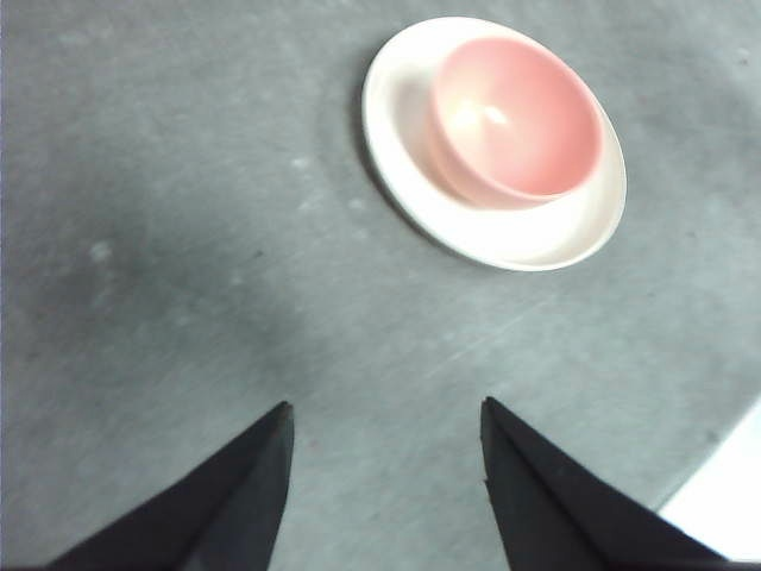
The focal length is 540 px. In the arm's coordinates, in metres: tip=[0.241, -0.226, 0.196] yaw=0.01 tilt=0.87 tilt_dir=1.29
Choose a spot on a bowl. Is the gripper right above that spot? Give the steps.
Bowl: pixel (513, 119)
Where the gripper would land: (285, 493)
Gap right in the image ≈ 0.148 m
Gap up in the image ≈ 0.265 m
Image right, in the arm's axes = (cos(yaw), sin(yaw)) = (cos(0.01), sin(0.01)) = (1.000, 0.010)
Image up, in the arm's axes = (-sin(yaw), cos(yaw)) = (-0.010, 1.000)
Move = gap right · image right + gap up · image up = 0.148 · (1.000, 0.010) + 0.265 · (-0.010, 1.000) = (0.145, 0.266) m
Goal = tip + move = (0.241, -0.226) + (0.145, 0.266) = (0.386, 0.040) m
Length of the move = √(0.145² + 0.266²) = 0.303 m
Lined up (within 0.02 m)? 0.303 ≥ 0.02, so no
